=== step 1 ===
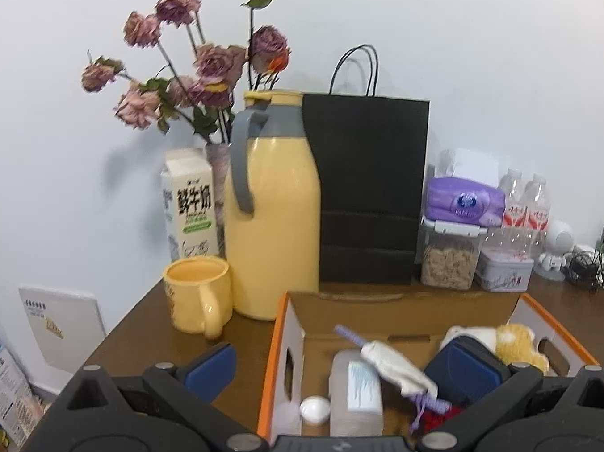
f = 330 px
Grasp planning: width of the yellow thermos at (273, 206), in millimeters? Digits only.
132

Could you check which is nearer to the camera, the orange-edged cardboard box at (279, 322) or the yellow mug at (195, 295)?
orange-edged cardboard box

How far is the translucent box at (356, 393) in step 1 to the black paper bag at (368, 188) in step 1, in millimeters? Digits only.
374

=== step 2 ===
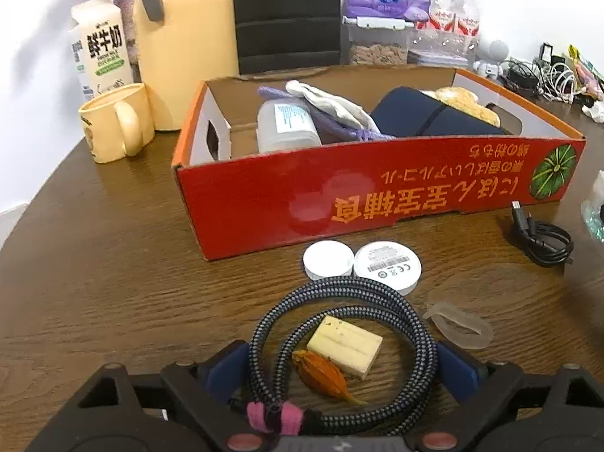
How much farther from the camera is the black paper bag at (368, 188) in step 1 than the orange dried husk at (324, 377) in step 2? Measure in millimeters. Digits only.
401

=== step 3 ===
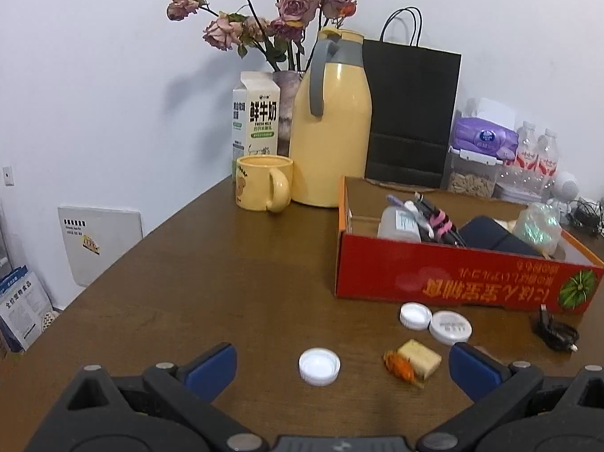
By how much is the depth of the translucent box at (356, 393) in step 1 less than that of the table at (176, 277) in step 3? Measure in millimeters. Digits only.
82

